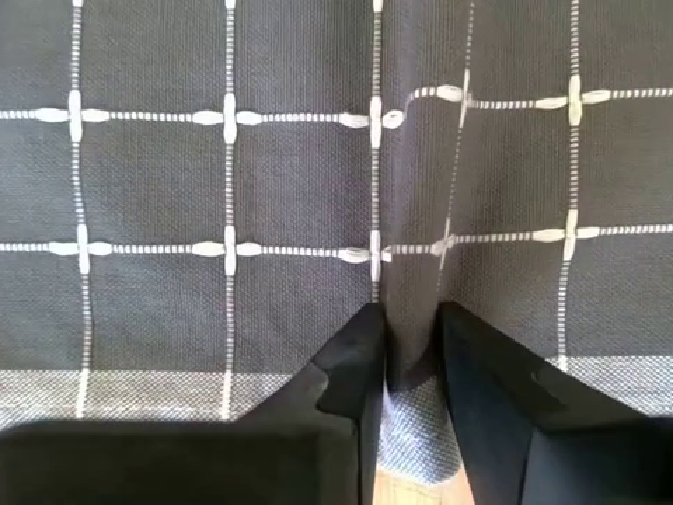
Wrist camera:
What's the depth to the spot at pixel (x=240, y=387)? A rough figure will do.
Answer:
12 centimetres.
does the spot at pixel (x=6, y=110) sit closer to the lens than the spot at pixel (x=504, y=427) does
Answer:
No.
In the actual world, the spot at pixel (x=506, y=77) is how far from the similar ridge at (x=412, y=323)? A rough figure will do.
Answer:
6 centimetres.
